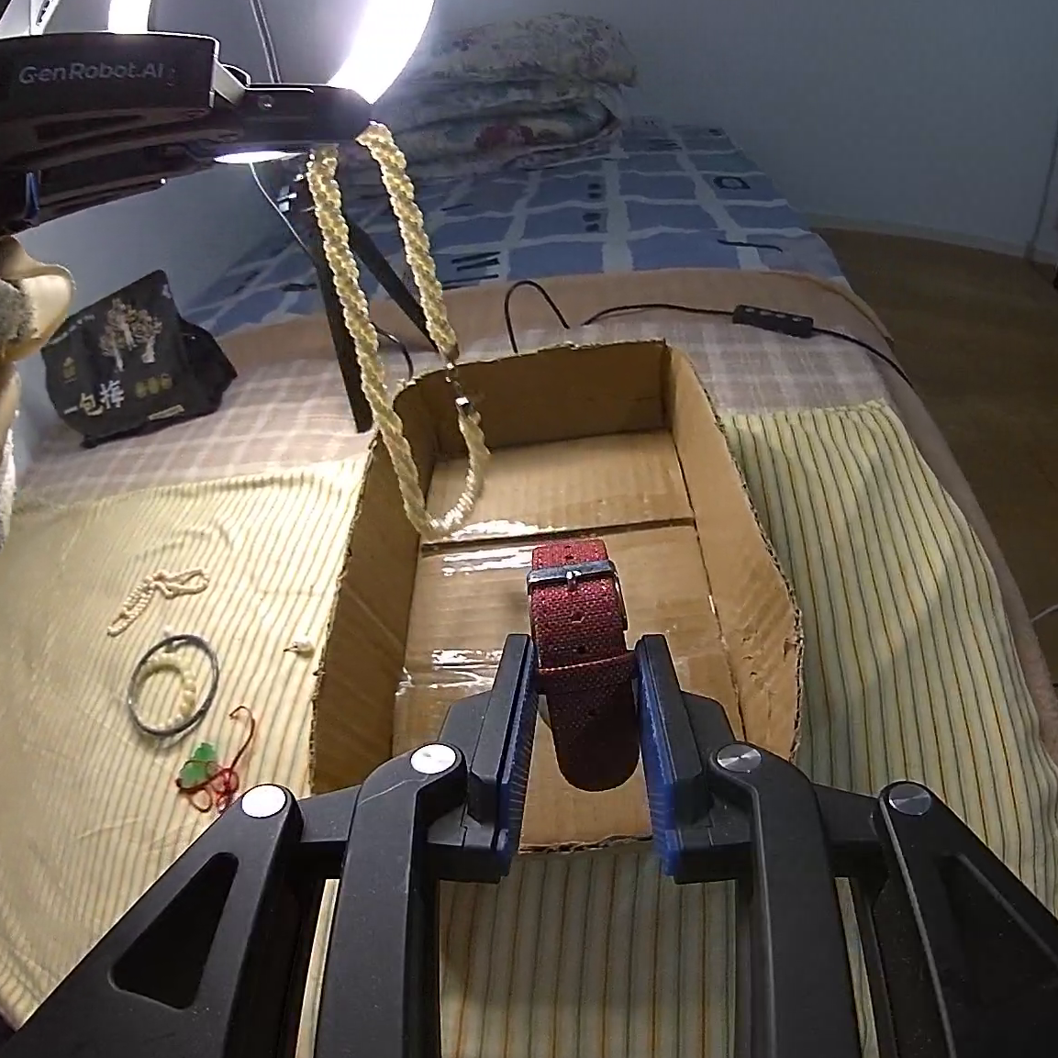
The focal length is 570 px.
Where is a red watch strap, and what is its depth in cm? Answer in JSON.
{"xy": [584, 659], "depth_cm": 10.9}
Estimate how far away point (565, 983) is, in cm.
16.1
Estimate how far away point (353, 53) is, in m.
0.253
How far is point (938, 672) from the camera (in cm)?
22.8
